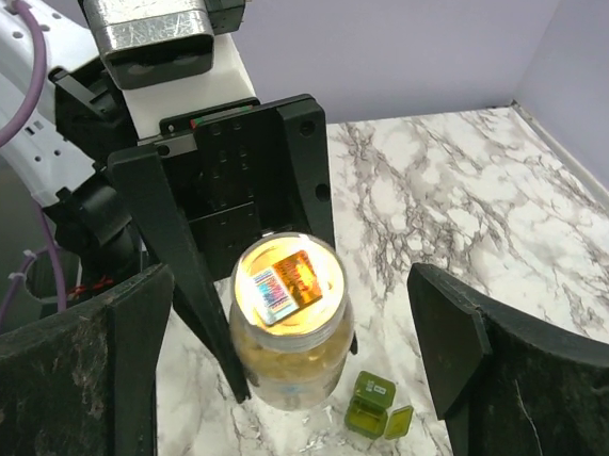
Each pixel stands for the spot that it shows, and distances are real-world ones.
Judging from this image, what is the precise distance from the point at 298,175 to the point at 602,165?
0.729 metres

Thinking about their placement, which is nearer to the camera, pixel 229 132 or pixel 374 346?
pixel 229 132

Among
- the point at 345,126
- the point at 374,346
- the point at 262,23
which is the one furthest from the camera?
the point at 345,126

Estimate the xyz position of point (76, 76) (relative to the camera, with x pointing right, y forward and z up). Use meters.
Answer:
(-0.157, 0.286, 0.105)

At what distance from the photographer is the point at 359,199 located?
2.124 ft

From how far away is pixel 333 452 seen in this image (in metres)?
0.422

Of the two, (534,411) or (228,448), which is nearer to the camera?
(534,411)

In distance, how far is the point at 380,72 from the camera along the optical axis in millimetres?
760

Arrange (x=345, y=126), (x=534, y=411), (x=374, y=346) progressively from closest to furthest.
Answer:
1. (x=534, y=411)
2. (x=374, y=346)
3. (x=345, y=126)

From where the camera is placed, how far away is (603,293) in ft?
1.842

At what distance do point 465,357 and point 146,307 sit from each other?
8.8 cm

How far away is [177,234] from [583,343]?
0.158 meters

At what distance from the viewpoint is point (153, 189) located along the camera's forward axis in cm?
18.3

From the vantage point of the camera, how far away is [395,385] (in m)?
0.444

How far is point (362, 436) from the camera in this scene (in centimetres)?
43.2

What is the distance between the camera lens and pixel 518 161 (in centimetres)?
73.2

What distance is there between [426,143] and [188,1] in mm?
653

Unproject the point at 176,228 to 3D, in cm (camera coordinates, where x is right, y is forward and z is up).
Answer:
(-5.8, 19.0, 0.0)

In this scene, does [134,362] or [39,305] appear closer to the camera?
[134,362]

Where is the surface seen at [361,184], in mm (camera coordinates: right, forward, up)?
(90, 668, 69)

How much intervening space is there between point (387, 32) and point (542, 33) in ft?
1.060

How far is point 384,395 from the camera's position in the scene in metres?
0.435

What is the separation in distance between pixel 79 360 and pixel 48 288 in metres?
0.510
